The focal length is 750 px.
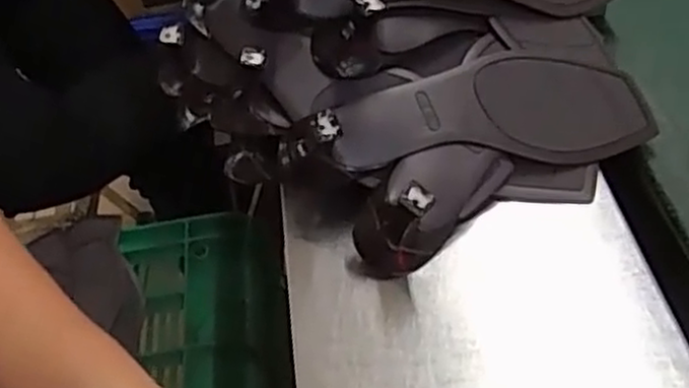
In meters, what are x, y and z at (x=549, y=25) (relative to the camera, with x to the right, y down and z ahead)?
(0.137, -0.114, 0.512)

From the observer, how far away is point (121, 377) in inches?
10.34

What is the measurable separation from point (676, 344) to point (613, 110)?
16.2 cm

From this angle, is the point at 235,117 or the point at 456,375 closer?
the point at 456,375

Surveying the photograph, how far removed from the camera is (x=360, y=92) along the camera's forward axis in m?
0.467

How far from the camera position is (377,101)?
18.00 inches

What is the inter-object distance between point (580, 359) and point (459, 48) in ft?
0.685

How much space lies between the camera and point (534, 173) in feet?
1.513

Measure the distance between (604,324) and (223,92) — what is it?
0.266 m

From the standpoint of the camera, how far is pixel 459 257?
1.439 ft

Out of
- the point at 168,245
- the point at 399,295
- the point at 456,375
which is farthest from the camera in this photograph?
the point at 168,245

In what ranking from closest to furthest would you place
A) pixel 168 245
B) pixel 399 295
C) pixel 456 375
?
1. pixel 456 375
2. pixel 399 295
3. pixel 168 245

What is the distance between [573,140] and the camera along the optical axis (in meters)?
0.470

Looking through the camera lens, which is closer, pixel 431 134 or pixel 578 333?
pixel 578 333

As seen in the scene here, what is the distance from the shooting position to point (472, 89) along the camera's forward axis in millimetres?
468

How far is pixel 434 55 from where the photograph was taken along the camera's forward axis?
481 mm

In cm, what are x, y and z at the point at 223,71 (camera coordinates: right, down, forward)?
(-8.0, -8.1, 48.8)

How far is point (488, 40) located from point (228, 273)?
37.1 centimetres

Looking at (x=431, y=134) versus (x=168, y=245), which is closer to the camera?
(x=431, y=134)

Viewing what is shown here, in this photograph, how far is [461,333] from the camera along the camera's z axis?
15.83 inches

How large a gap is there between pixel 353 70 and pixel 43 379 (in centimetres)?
27.8

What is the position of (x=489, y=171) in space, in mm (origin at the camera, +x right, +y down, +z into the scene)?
(86, -14, 456)

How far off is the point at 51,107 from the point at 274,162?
61.1cm
